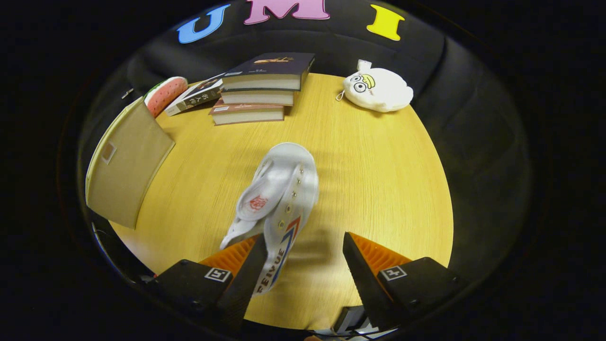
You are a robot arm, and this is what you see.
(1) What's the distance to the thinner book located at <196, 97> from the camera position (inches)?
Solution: 11.3 in
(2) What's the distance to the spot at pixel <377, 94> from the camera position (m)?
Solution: 0.303 m
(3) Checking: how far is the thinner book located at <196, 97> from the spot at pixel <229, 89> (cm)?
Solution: 15.2 cm
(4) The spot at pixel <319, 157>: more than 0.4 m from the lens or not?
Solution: No
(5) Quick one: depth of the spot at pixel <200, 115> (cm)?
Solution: 32.9 cm
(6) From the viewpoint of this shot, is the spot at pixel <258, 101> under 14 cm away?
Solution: No
